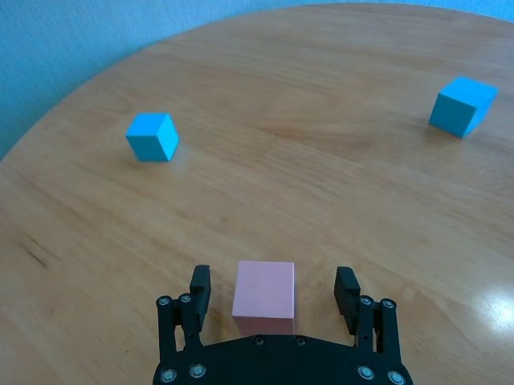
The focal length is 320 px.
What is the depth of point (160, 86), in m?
0.37
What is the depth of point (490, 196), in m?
0.21
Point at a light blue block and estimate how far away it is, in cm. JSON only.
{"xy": [152, 136], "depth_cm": 25.6}
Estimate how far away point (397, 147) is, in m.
0.25
